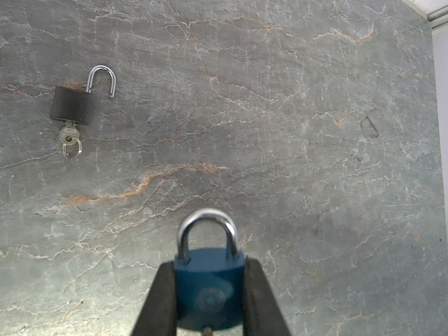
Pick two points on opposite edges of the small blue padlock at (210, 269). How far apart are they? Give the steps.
Real size: about 2.3 cm
Edge pixels: (174, 269), (244, 269)
Apparent size = 244 - 174 = 70 px
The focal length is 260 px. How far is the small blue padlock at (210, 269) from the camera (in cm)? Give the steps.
Depth = focal length * real size / apparent size = 260 * 2.3 / 70 = 8.5 cm
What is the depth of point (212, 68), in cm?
32.5
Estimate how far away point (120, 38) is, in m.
0.280
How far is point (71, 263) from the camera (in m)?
0.231
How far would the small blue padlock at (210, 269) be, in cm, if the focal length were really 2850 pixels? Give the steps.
Depth = focal length * real size / apparent size = 2850 * 2.3 / 70 = 93.6 cm
